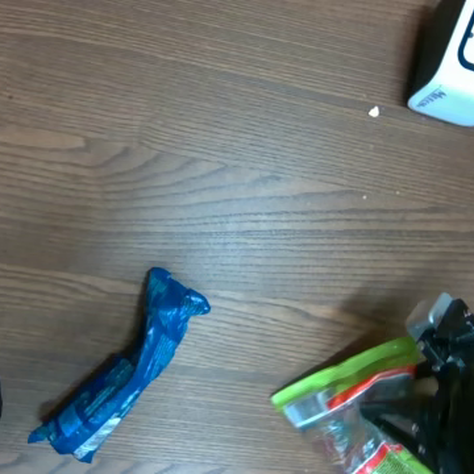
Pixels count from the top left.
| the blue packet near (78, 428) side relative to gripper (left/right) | left |
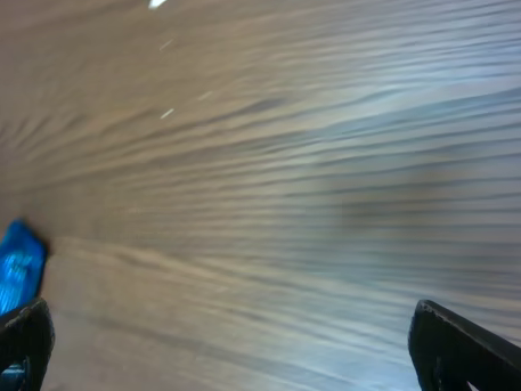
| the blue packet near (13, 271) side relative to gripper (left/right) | left |
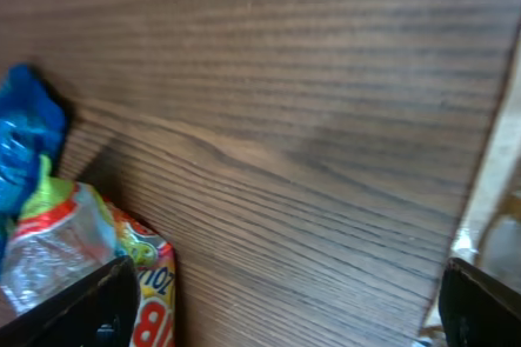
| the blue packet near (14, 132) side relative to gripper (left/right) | left |
